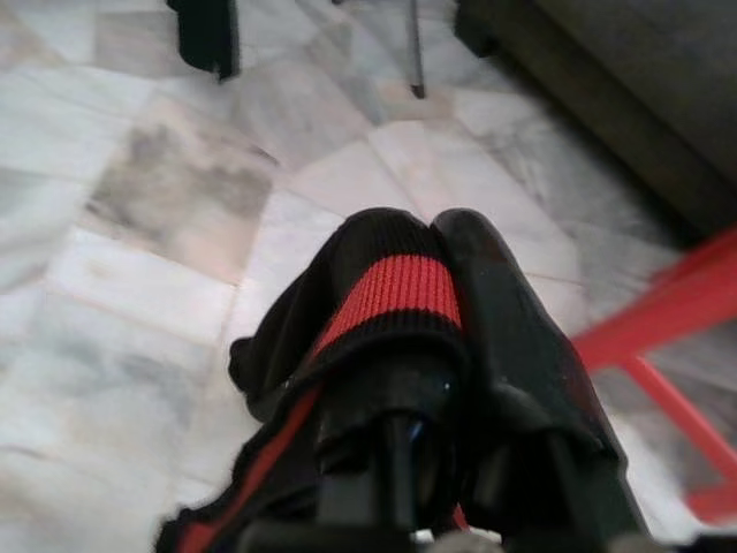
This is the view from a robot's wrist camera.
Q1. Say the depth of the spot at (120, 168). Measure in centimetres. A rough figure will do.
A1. 87 centimetres.

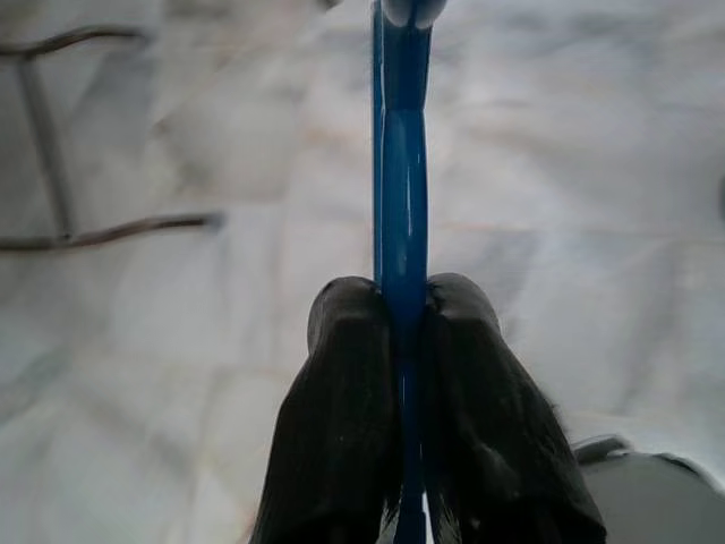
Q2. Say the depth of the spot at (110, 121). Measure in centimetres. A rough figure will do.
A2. 89 centimetres.

